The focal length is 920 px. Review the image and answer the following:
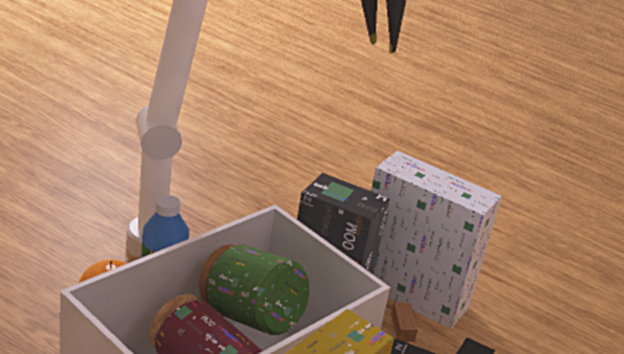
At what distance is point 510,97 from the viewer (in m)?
1.96

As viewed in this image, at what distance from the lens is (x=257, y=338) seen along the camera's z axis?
1200 mm

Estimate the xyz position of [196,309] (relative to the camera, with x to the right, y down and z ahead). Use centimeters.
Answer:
(-13.0, 14.9, 104.9)

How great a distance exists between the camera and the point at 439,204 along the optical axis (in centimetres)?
120.0

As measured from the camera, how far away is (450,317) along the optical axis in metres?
1.26

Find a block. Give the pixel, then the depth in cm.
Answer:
(405, 322), 123.7 cm

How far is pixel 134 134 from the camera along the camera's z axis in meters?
1.60

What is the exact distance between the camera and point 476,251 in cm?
121.3

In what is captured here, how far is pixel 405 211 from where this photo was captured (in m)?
1.24

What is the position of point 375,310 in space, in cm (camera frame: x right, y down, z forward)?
(7.4, 15.4, 105.7)

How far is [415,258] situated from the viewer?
1.26 m

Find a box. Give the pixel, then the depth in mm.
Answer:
[431,236], 1228 mm

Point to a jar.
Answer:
(255, 287)

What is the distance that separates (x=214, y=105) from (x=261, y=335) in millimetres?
637
